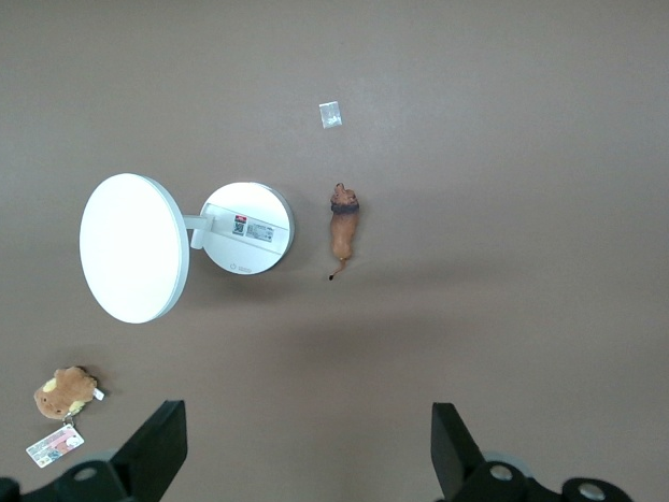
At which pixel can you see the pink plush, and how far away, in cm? Not in the image.
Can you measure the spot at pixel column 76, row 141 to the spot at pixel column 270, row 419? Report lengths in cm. 46.7 cm.
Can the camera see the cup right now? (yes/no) No.
